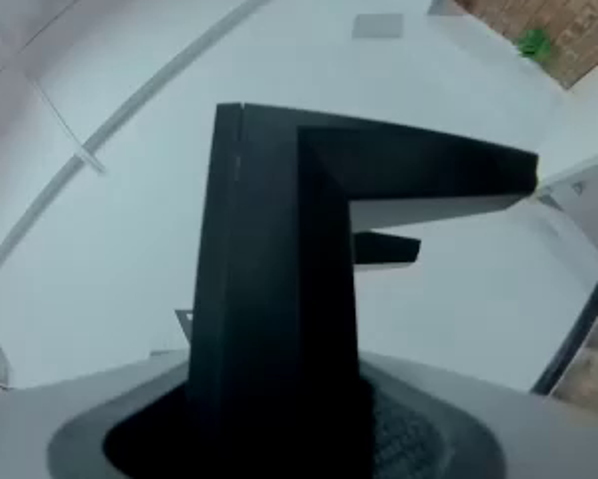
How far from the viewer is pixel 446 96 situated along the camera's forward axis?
1.070 meters

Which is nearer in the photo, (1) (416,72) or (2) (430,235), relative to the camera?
(2) (430,235)

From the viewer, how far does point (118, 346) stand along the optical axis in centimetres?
107.4

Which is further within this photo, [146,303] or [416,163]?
[146,303]

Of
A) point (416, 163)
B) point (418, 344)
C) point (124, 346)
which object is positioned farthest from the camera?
point (124, 346)

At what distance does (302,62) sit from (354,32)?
10.71 inches

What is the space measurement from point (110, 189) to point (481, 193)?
1.381 m

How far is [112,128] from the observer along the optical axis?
116.9cm

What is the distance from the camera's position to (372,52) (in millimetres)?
1138

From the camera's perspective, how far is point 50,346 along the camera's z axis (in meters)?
1.083

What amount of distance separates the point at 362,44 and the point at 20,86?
1.897 m

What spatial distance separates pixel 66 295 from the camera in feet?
3.624

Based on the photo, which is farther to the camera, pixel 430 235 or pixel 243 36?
pixel 243 36

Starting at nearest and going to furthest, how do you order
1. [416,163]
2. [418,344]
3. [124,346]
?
[416,163]
[418,344]
[124,346]

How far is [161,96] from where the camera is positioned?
3.860 feet

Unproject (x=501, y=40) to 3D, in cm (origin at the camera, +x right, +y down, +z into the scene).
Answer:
(86.9, -79.9, 96.7)

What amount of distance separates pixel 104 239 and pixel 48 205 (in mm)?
405

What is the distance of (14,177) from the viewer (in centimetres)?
113.4

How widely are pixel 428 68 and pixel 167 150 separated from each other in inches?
45.75

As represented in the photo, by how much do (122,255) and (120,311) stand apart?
8.95 inches

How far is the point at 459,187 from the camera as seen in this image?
0.092 meters

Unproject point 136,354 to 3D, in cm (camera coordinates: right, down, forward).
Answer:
(-63.5, 47.2, 106.8)

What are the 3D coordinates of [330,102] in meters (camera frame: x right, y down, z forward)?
(0.135, -0.552, 1.130)
